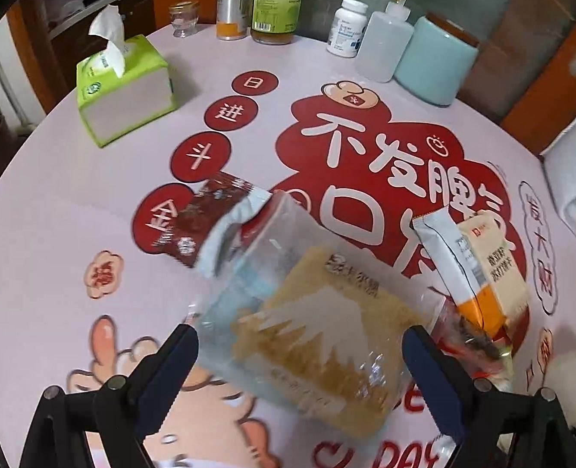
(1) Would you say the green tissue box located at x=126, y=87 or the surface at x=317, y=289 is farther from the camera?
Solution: The more distant is the green tissue box located at x=126, y=87.
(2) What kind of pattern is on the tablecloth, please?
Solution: Round, flower-like medallions and white scrollwork.
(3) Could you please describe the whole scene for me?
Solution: A table with a printed cloth holds a large clear plastic packet with something tan inside, along with a few smaller wrappers or packets. A green tissue box and several bottles and jars stand toward the back. Two dark gripper fingers reach in from the bottom of the view.
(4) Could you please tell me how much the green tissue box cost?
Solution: I can't tell its price from the photo.
